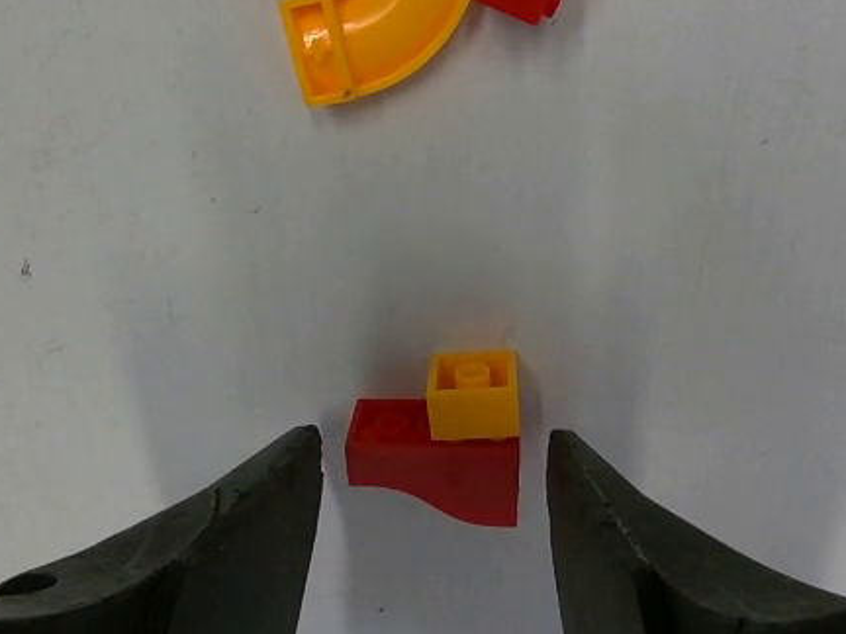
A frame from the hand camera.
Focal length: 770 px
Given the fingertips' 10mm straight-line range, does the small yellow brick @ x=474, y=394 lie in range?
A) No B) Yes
A

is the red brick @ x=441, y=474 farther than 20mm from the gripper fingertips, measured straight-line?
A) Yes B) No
B

